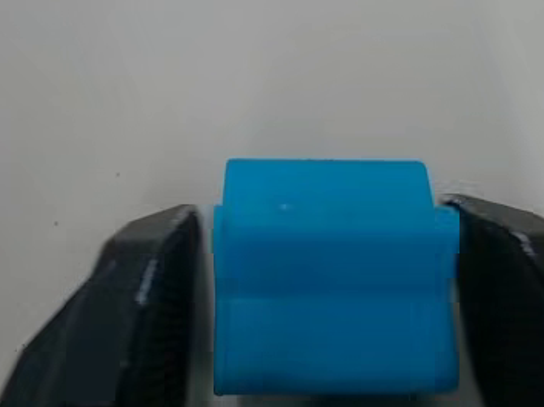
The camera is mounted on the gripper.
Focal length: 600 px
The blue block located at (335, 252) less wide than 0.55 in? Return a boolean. false
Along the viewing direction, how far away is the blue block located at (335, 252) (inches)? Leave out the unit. 3.1
